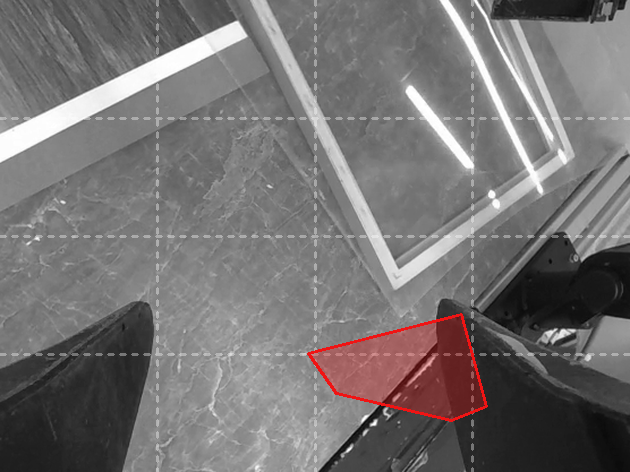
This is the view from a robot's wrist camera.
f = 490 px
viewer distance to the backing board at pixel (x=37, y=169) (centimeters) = 33.9
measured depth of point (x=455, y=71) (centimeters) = 56.1
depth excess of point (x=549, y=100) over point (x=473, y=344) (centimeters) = 49.5
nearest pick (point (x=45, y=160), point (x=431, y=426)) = point (x=45, y=160)
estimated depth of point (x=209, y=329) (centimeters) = 38.6
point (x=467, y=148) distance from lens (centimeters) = 55.4
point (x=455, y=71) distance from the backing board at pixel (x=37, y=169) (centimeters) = 44.0
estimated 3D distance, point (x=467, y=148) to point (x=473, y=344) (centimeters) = 47.4
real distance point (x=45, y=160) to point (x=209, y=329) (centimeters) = 17.3
